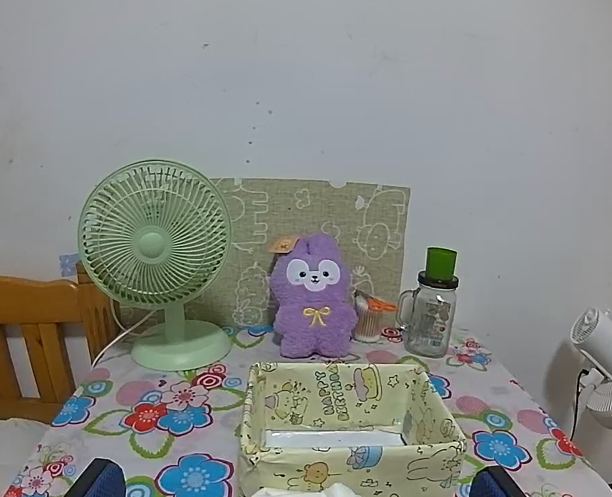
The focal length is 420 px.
[request] How far is the spot at [208, 458] from where the picture was taken? No need to be exact.
[reply] 42 centimetres
[request] Estimate the camera's range to the spot at [270, 442]. No need to be exact.
[reply] 44 centimetres
[request] How far from the camera would you say the spot at [577, 212] is? No need to be exact.
[reply] 83 centimetres
[request] The spot at [208, 458] from the spot at [109, 13], distance? No need to be exact.
[reply] 80 centimetres
[request] Give me the range from the camera to the spot at [109, 13]. No need to be exact.
[reply] 66 centimetres
[request] The spot at [567, 67] — depth? No need to be exact.
[reply] 76 centimetres
